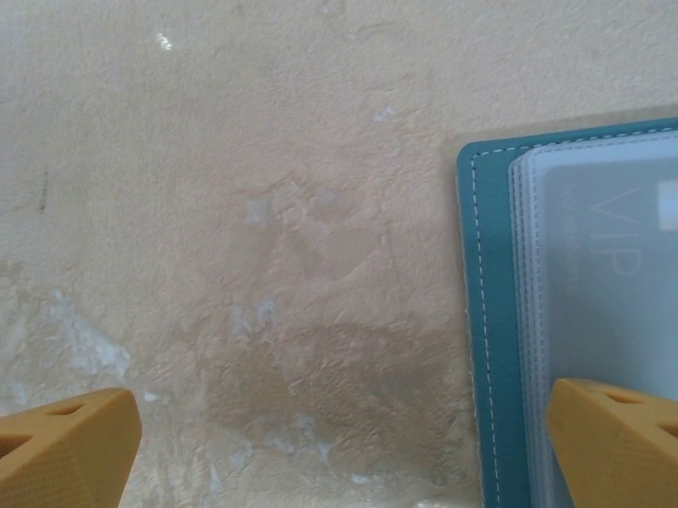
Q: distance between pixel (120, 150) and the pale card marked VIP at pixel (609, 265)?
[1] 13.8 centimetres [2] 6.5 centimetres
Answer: 1
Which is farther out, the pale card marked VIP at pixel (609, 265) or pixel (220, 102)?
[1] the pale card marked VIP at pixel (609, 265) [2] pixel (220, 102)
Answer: 2
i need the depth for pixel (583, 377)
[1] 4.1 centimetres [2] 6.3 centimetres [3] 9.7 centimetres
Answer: 3
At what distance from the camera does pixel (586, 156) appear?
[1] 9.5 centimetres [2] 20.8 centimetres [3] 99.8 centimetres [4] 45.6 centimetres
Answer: 1
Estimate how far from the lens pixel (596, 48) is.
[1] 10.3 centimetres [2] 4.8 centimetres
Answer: 1
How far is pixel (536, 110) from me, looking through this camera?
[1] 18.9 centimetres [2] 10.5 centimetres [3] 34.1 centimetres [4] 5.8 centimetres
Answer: 2
